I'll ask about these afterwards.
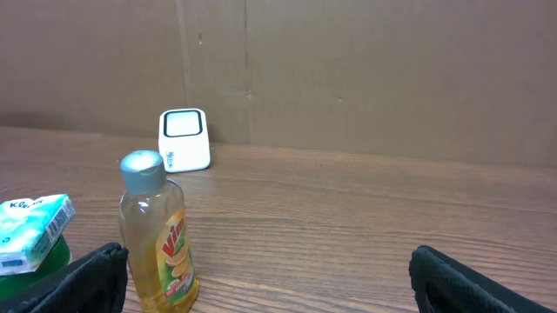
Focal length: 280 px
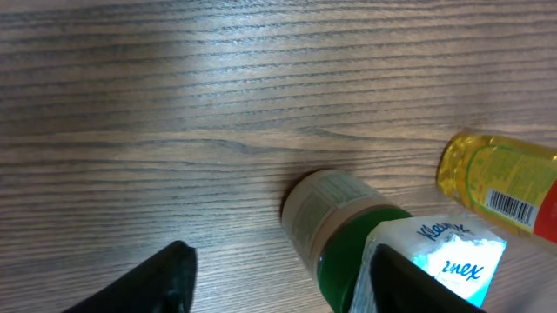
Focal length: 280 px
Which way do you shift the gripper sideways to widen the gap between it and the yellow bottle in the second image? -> left
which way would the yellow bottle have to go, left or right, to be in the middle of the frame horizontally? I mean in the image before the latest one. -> right
